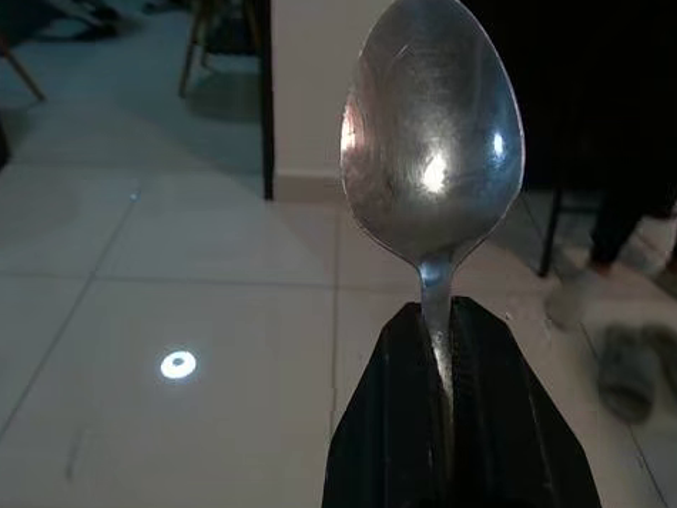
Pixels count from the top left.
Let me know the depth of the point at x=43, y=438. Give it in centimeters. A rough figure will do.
The distance between the lens and the point at x=43, y=438 is 94 centimeters.
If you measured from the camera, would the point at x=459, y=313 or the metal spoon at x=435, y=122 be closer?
Of the metal spoon at x=435, y=122 and the point at x=459, y=313, the one nearer the lens is the point at x=459, y=313.
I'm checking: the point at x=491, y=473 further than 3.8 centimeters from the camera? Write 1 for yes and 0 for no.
1
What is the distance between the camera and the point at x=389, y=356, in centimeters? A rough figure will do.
The point at x=389, y=356 is at a depth of 8 centimeters.
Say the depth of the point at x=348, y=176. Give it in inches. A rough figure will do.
From the lens, the point at x=348, y=176 is about 5 inches away.
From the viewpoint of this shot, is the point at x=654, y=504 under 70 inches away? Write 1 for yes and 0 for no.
1
